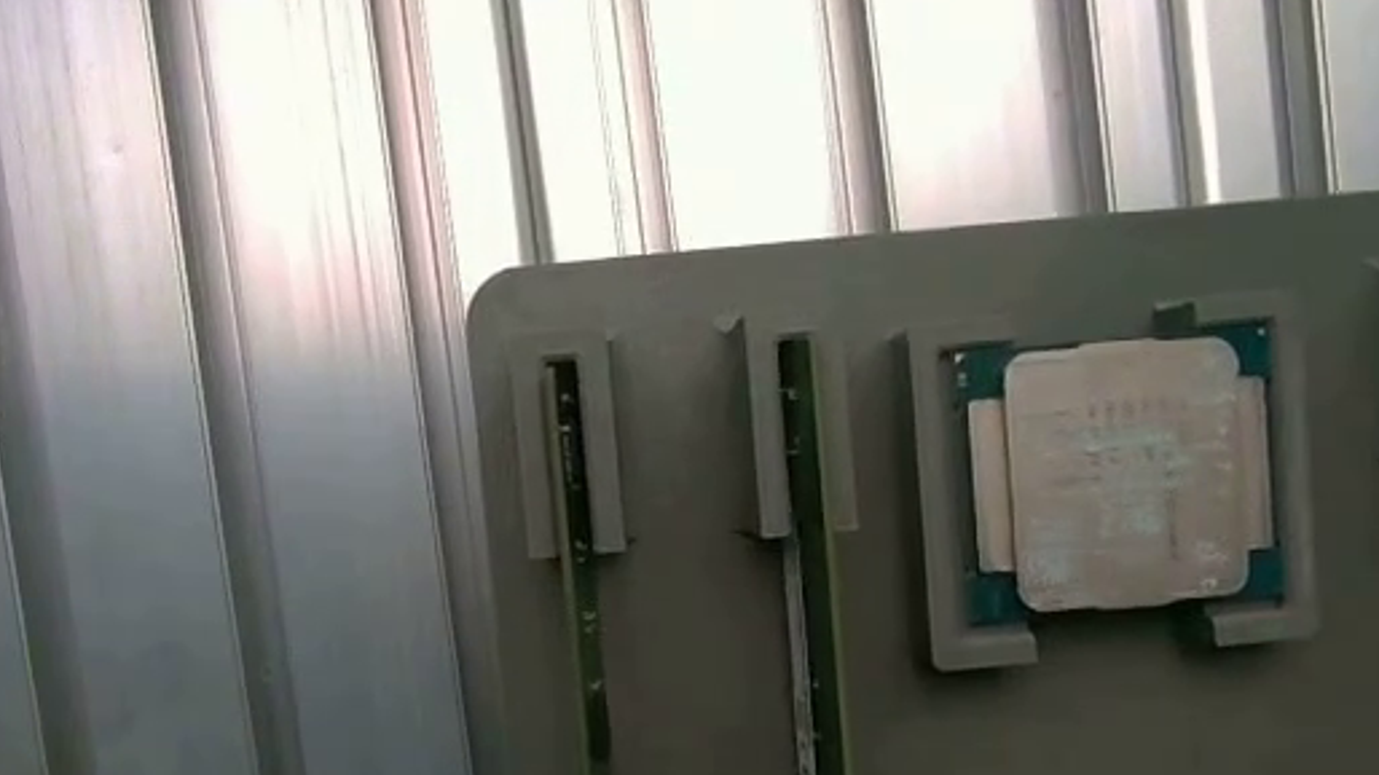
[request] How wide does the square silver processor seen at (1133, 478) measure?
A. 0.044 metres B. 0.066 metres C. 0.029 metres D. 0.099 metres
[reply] A
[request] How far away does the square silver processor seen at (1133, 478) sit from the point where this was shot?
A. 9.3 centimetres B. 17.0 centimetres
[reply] B
